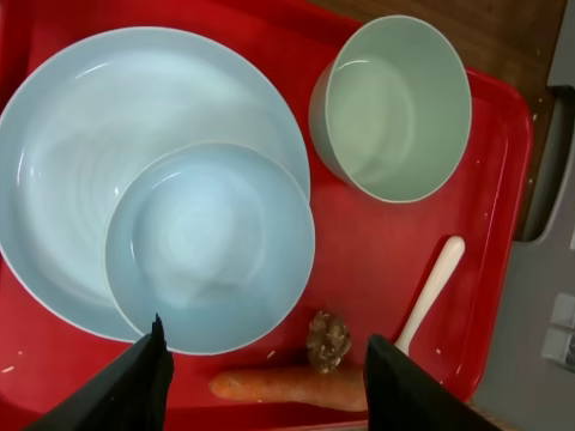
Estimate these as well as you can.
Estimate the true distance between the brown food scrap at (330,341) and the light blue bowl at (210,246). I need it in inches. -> Around 4.5 inches.
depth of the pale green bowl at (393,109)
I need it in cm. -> About 30.7 centimetres from the camera.
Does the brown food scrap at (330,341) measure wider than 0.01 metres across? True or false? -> true
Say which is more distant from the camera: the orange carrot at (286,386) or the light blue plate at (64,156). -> I'd go with the orange carrot.
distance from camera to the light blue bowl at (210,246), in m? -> Roughly 0.262 metres.
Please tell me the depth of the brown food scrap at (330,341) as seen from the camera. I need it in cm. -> It's roughly 28.8 centimetres from the lens.
